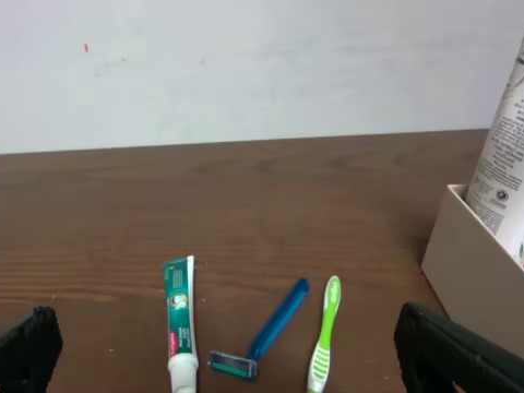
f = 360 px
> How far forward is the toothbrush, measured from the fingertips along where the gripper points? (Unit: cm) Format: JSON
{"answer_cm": 9.9}
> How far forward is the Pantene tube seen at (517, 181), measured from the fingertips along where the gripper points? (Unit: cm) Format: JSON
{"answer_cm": 13.9}
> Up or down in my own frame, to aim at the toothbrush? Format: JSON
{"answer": "down"}
